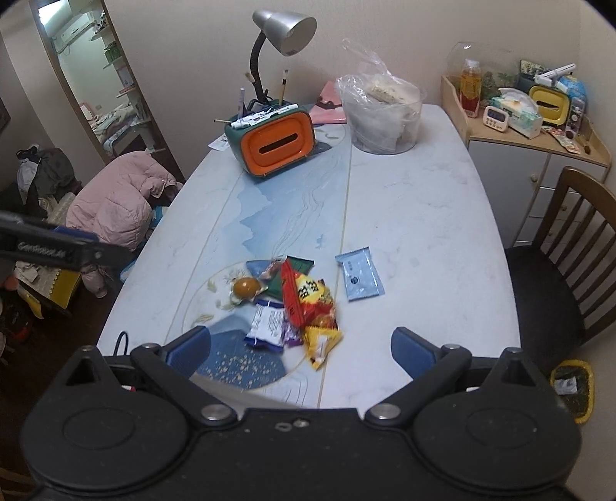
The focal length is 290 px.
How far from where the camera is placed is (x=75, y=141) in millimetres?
1480

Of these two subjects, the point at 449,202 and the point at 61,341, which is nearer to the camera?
the point at 449,202

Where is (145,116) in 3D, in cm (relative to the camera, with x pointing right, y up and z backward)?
(-173.2, 161.2, -251.5)

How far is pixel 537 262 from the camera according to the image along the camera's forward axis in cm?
72.7

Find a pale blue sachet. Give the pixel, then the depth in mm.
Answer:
[360, 278], 456 mm

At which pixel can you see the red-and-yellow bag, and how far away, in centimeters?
(304, 295), 39.3 centimeters

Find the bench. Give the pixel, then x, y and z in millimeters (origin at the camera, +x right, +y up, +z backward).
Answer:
[416, 216], at (225, 92, -531)

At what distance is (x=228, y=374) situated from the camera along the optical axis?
1.356ft

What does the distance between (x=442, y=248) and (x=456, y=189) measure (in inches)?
7.18

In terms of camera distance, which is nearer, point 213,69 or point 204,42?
point 204,42

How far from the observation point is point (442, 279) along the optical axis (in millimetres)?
437

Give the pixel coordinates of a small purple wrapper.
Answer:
(291, 333)

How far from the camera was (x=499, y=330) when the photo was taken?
36.1cm

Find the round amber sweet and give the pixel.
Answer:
(246,287)

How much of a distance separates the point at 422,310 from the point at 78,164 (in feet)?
7.584

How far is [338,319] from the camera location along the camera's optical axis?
437mm

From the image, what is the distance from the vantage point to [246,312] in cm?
47.6

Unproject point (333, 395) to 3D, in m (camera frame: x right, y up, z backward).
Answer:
(0.044, -0.184, -0.367)

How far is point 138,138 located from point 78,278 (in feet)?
7.338

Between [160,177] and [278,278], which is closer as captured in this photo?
[278,278]

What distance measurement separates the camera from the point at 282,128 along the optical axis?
0.617 m

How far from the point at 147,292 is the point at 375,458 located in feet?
2.013
